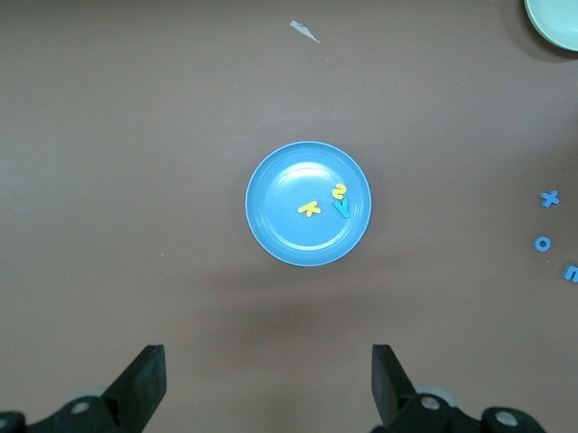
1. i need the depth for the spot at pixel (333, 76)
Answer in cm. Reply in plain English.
55.4 cm.
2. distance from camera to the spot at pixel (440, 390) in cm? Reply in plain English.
About 59.4 cm from the camera.
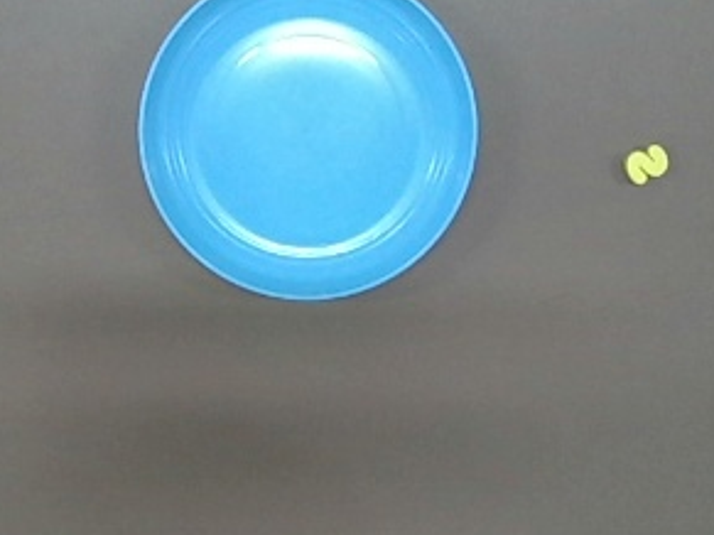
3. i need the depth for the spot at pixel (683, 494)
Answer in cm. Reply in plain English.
63.9 cm.
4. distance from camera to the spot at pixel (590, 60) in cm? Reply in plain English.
About 58.3 cm from the camera.
